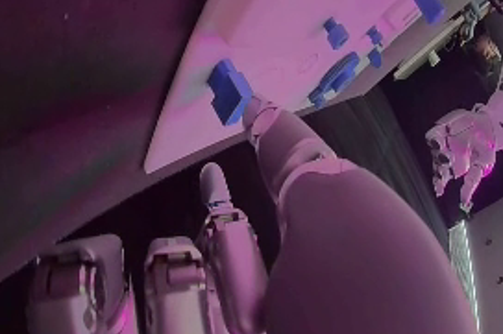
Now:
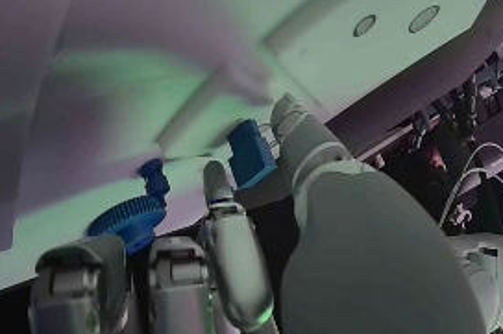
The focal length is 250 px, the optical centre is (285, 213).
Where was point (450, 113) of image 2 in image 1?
[498, 0]
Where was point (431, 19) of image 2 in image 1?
out of view
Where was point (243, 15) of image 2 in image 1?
out of view
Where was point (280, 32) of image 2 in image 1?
out of view
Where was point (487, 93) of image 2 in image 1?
out of view
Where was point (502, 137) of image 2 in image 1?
out of view
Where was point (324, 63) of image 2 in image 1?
out of view
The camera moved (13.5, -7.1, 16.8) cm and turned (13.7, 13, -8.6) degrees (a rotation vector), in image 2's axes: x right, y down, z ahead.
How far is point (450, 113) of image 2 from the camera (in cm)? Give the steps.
In image 1: (498, 0)
Lens distortion: too large to triangulate
Depth by eye ≈ 63.1 cm
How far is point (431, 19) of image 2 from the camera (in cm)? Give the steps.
In image 1: out of view, so can't triangulate
Depth by eye ≈ 12.3 cm
